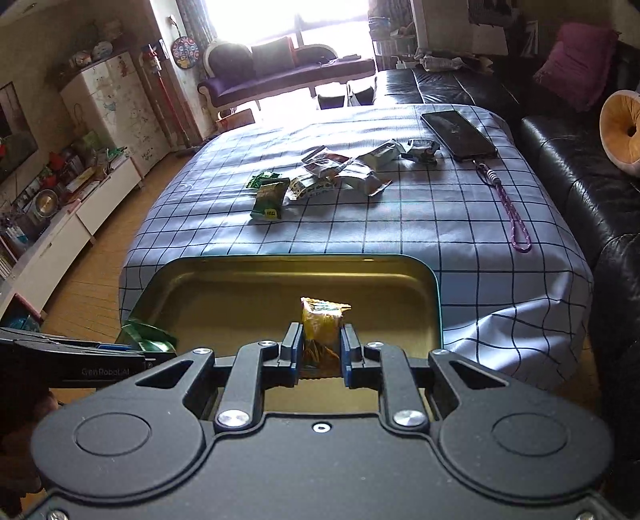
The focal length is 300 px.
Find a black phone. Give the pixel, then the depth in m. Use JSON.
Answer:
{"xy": [458, 134], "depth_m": 0.419}

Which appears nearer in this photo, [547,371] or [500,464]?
[500,464]

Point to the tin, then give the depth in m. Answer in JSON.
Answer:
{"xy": [240, 288], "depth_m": 0.312}

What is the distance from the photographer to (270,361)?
0.09 metres

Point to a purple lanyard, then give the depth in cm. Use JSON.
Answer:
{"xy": [512, 212], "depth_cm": 30.1}

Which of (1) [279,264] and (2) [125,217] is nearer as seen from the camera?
(1) [279,264]

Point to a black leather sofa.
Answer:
(580, 180)

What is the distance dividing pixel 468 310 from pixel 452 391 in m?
0.23

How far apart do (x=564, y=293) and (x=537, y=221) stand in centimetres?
9.6

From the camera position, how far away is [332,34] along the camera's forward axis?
2384 millimetres

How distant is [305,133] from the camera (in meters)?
0.54

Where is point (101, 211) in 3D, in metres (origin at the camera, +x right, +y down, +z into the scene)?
(-1.700, -0.386, 1.801)

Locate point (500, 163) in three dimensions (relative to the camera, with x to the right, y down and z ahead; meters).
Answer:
(0.260, -0.144, 0.366)

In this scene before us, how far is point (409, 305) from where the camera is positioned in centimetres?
25.8

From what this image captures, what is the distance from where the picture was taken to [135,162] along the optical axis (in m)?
2.11

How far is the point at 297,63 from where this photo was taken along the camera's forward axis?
95.88 inches

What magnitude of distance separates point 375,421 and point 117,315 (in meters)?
1.56

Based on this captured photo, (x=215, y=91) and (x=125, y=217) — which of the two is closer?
(x=125, y=217)

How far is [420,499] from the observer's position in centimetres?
3.4

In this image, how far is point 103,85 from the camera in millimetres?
1717

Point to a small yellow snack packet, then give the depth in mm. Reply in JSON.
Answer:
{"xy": [322, 320], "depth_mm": 130}

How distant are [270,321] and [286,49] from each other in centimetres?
296.9
